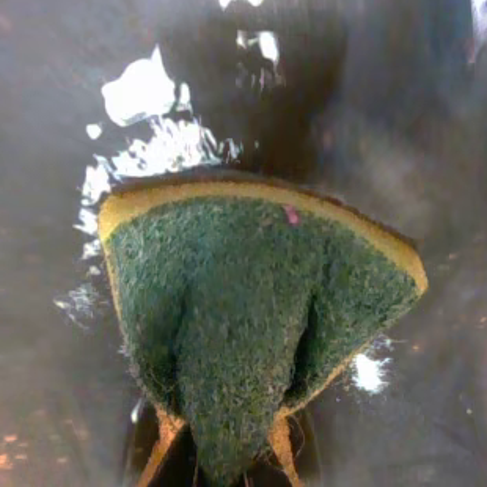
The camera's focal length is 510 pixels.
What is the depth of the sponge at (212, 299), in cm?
8.9
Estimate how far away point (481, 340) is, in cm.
10.8
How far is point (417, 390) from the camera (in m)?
0.112
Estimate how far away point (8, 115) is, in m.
0.097
